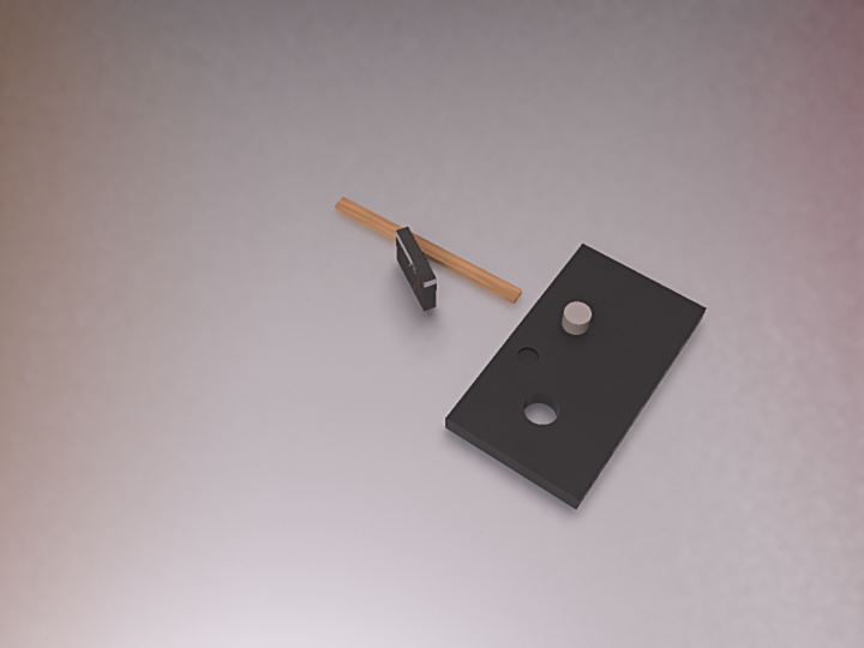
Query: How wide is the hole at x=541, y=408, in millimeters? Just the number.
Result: 26
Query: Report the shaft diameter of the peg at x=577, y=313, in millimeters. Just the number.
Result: 21
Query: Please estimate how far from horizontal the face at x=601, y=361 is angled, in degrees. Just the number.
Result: 0
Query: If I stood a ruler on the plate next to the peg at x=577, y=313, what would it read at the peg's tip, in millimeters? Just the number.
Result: 14
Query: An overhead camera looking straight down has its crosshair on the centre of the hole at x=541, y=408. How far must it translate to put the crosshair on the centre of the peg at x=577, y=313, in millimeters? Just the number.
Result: 80
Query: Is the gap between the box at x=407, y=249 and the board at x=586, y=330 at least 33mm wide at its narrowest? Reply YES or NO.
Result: YES
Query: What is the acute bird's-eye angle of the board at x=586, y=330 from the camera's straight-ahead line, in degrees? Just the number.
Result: 35
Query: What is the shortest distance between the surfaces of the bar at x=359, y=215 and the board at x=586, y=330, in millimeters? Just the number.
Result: 18
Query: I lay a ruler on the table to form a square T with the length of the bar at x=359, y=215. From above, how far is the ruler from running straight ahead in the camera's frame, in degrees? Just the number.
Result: 33
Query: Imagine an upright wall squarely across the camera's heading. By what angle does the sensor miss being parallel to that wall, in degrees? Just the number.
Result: 56
